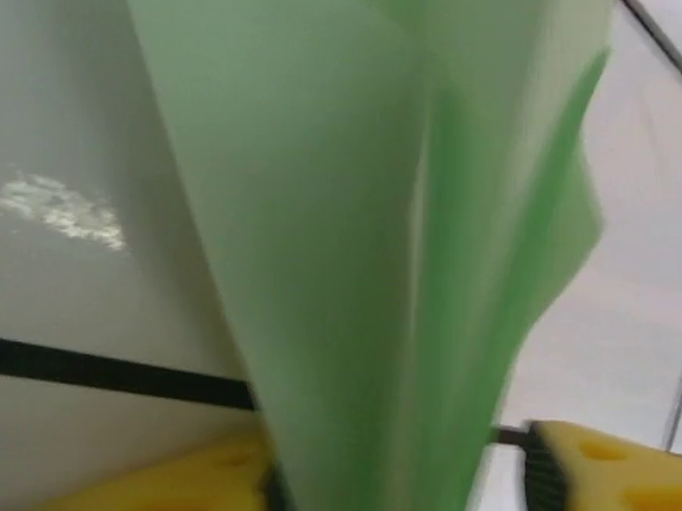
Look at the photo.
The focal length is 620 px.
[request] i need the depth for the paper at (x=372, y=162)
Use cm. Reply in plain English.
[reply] The paper at (x=372, y=162) is at a depth of 8.9 cm.
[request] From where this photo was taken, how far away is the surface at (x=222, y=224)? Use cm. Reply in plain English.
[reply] The z-distance from the camera to the surface at (x=222, y=224) is 8.0 cm.
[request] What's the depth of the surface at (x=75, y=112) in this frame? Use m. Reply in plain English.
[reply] The camera is separated from the surface at (x=75, y=112) by 0.071 m.
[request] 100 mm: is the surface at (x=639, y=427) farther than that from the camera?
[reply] yes
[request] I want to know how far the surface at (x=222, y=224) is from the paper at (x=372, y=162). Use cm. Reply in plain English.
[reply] The straight-line distance between the surface at (x=222, y=224) and the paper at (x=372, y=162) is 2.3 cm.
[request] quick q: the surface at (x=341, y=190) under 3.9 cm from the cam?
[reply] no
